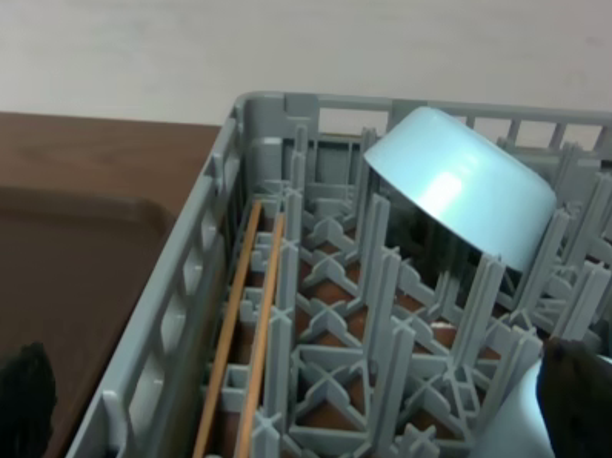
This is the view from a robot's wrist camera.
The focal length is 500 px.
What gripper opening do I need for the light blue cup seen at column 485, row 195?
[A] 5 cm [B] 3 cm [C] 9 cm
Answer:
[A] 5 cm
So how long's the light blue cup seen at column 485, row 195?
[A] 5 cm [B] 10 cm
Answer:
[B] 10 cm
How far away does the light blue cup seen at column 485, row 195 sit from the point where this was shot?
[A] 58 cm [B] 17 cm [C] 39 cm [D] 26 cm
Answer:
[D] 26 cm
